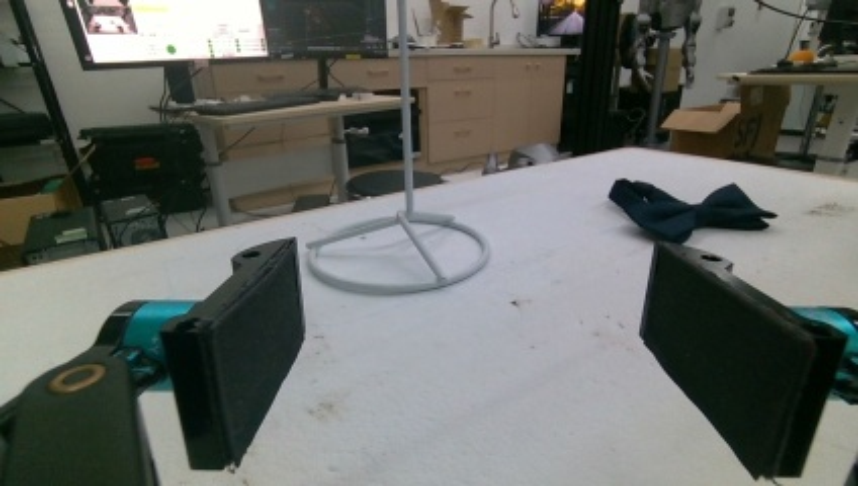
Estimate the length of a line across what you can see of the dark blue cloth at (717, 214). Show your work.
Actual size ≈ 12.1 cm
Opposite edges: (623, 209), (774, 217)
Size in the image = √((774 - 623)² + (217 - 209)²) = 151 px
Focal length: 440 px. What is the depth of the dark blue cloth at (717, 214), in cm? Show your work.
Distance from the camera = focal length × actual size / size in the image = 440 × 12.1 / 151 = 35.3 cm
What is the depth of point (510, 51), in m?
2.879
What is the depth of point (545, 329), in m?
0.242
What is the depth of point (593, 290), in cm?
28.0
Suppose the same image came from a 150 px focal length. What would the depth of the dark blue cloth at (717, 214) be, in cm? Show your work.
Distance from the camera = focal length × actual size / size in the image = 150 × 12.1 / 151 = 12.0 cm
